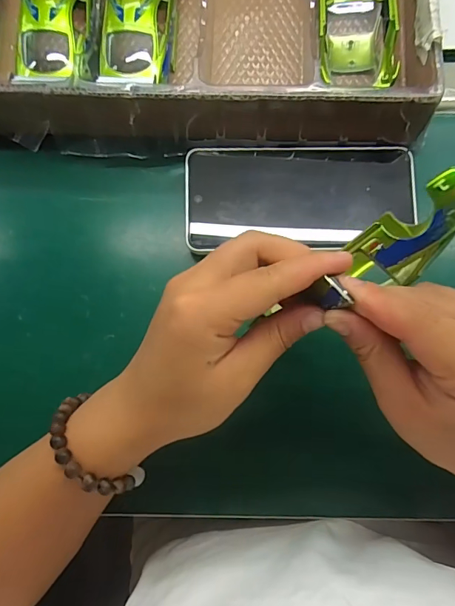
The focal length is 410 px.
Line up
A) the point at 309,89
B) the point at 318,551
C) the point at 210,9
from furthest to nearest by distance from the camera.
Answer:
the point at 210,9
the point at 309,89
the point at 318,551

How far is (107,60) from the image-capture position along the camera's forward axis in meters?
0.31

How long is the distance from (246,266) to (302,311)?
0.04 m

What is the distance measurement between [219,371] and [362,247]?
89 mm

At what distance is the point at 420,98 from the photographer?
0.27 m

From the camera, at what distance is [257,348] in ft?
0.63

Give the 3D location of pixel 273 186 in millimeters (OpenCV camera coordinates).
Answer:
(34, -85, 304)

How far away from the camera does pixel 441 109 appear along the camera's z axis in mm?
326

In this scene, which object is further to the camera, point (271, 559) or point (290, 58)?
point (290, 58)

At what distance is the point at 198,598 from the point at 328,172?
0.28 meters

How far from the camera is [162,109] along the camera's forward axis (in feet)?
0.95

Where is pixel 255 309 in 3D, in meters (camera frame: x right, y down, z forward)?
(0.012, 0.003, 0.179)

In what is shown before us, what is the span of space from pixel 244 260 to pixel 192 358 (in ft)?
0.17

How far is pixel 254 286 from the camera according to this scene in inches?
7.01

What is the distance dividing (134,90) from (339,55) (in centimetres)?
16.2

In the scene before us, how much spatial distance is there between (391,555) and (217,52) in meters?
0.37

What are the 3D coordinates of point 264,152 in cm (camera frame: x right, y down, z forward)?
(2.8, -11.1, 31.0)

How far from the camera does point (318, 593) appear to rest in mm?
194

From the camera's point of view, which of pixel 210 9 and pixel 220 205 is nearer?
pixel 220 205

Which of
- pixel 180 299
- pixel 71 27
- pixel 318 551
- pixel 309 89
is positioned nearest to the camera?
pixel 180 299

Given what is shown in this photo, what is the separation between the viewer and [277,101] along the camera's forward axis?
27.9cm

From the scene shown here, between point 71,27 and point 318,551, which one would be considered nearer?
point 318,551

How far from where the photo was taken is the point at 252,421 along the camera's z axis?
0.31 metres
